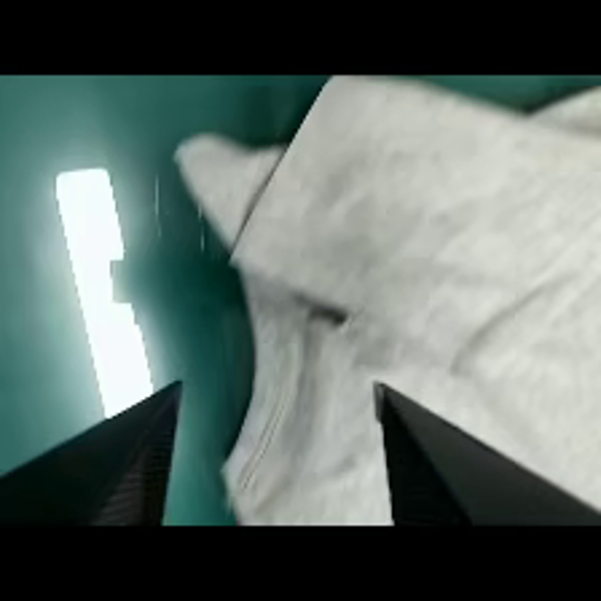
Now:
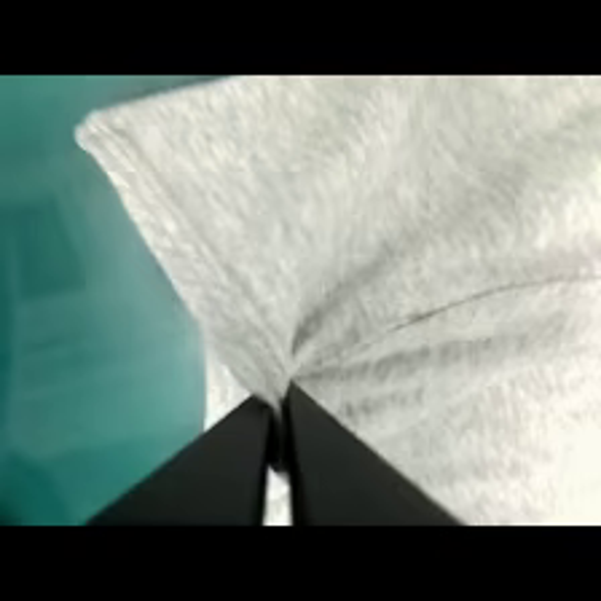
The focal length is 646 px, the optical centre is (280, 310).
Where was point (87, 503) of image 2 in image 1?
[6, 445]
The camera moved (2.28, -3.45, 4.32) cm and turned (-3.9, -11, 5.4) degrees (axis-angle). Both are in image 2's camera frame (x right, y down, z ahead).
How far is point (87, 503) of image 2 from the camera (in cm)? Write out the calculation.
Same point in image 1: (6, 445)
Lens distortion: small
Without the rotation = (6, 445) rotated by (3.9, 11, -5.4) degrees = (156, 411)
Parallax in y = 411 - 503 = -92 px
Pixels from centre = 411 - 310 = 101 px
Depth = (focal length * move down - pixels from centre * move ahead) / parallax = (646 * (-3.45) - 101 * 4.32) / (-92) = (-2228.7 - 436.32) / (-92) = -2665.02 / (-92) = 29.0 cm
